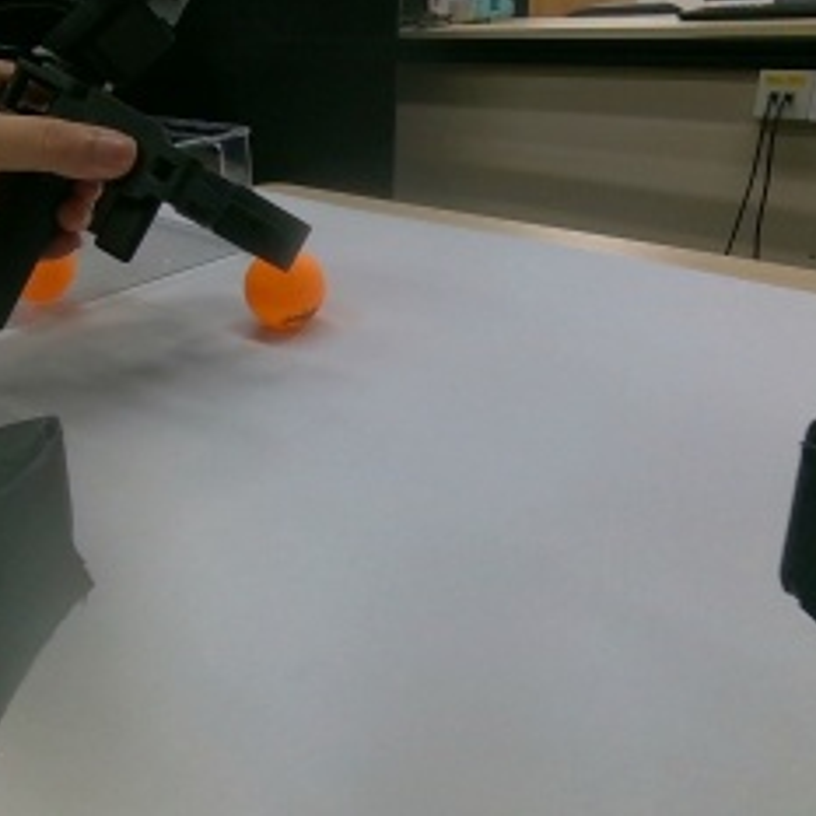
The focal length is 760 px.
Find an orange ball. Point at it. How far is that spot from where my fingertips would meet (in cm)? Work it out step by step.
Where the fingertips would meet: at (415, 453), depth ≈ 11.2 cm
Orange ball: at (281, 295), depth ≈ 35.7 cm
Ahead = object depth − fingertip depth = 35.7 − 11.2 = 24.5 cm
Right of the fingertips ≈ -4.3 cm
Down from the fingertips ≈ -5.6 cm
Total distance = √(ahead² + right² + down²) = √(24.5² + (-4.3)² + (-5.6)²) = 25.5 cm
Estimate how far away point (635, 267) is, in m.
0.428
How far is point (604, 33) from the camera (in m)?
1.382
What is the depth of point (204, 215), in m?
0.306
